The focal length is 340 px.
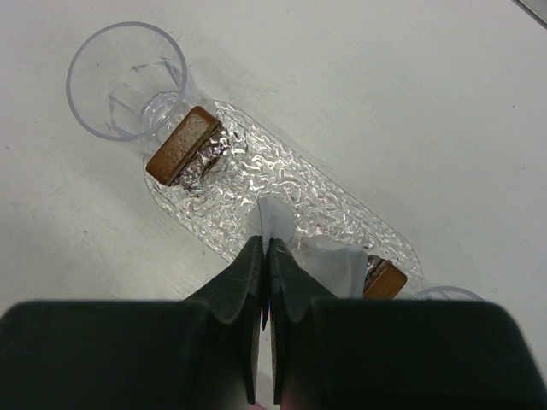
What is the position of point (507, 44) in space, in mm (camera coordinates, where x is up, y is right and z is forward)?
(150, 221, 313)

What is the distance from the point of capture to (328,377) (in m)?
0.03

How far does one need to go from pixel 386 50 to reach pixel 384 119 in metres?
0.07

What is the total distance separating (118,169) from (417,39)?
0.31 metres

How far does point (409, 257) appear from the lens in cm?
30.9

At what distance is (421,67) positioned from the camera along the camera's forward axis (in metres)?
0.31

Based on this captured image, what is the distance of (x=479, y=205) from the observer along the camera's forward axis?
1.016ft

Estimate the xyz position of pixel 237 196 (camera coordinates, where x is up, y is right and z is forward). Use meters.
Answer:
(0.007, -0.031, 0.308)

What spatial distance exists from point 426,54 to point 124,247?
13.25 inches

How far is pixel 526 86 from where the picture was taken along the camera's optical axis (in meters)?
0.31

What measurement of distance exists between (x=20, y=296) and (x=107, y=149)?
16.1 cm

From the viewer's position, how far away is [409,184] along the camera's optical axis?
12.24 inches

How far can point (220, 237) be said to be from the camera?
31.0 centimetres

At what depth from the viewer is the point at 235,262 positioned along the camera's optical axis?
10.9cm

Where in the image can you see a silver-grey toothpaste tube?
(275, 219)
